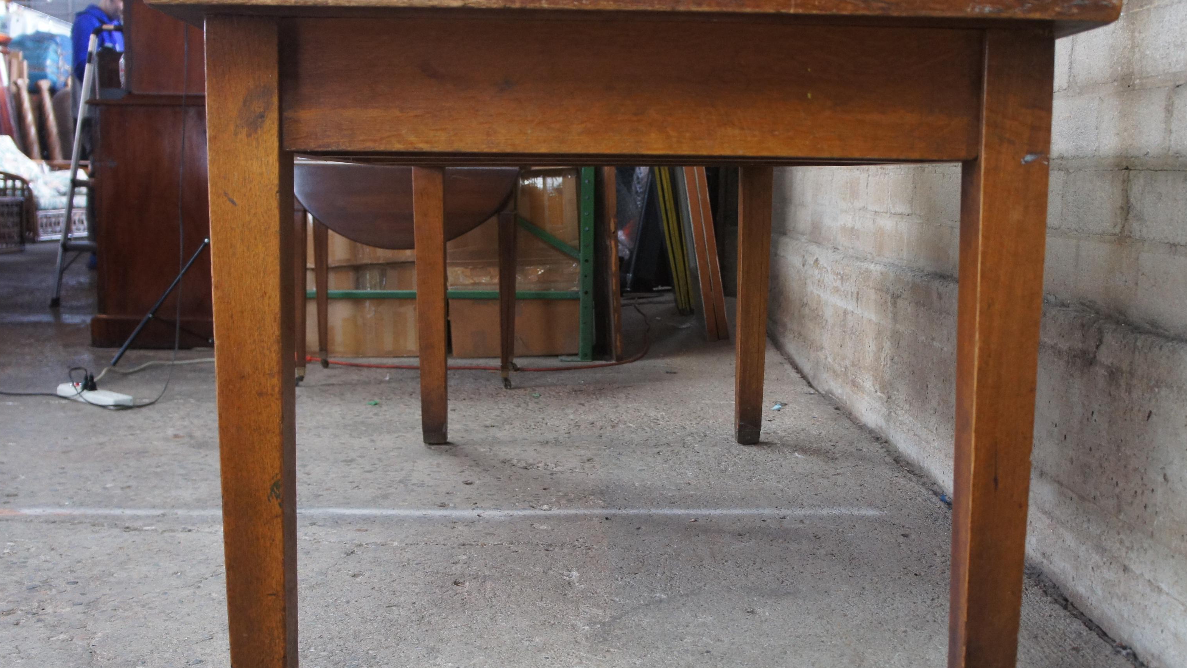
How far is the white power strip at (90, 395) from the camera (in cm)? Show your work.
Opposite edges: (57, 388), (132, 404)
Real size ≈ 21.0 cm
Apparent size = √((132 - 57)² + (404 - 388)²) = 77 px
Focal length ≈ 1060 px
Depth = focal length · real size / apparent size = 1060 · 21.0 / 77 = 289.1 cm
